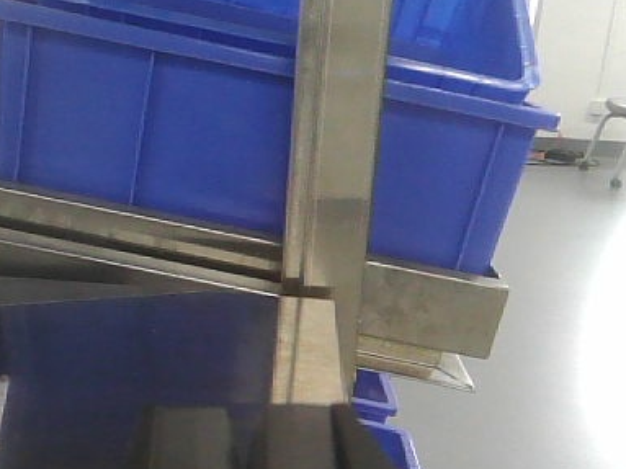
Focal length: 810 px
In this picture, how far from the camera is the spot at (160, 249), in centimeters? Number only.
64.7
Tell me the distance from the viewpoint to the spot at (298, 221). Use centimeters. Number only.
58.6
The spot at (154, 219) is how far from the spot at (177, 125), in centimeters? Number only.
7.9
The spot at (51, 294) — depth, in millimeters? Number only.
582
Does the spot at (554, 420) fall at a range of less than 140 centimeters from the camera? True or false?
false
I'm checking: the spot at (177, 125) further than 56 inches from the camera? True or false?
false
